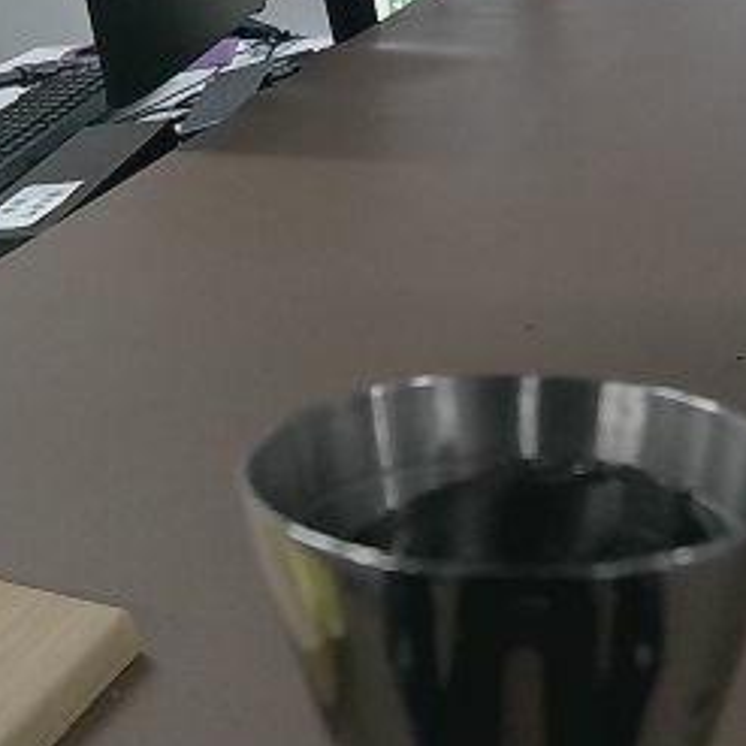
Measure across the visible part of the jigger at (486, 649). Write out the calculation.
Real span ≈ 3.6 cm
Edge pixels: (288, 649), (744, 649)
Span in pixels = 744 - 288 = 456 px
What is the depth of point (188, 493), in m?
0.53
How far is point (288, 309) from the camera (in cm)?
66.8
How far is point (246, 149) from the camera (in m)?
0.91
